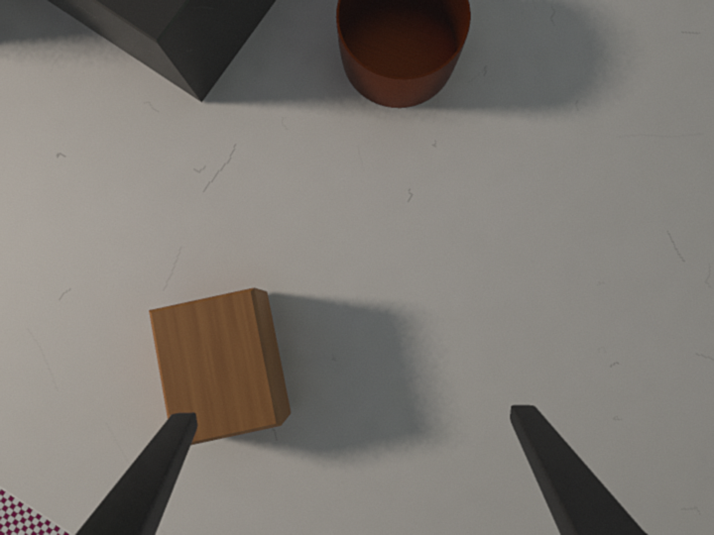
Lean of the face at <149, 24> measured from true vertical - 90°
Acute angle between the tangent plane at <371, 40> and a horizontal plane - 0°
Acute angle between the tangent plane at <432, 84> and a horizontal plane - 89°
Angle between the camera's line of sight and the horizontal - 84°
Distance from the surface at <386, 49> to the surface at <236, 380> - 164 mm
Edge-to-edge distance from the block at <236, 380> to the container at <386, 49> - 100 mm
